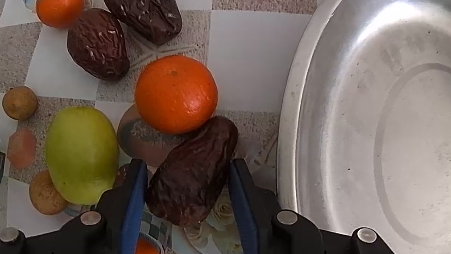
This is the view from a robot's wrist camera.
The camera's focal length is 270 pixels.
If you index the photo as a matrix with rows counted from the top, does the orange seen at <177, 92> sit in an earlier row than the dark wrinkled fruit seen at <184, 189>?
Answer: yes
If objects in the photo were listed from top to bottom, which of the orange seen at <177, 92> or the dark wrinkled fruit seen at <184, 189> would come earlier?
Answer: the orange
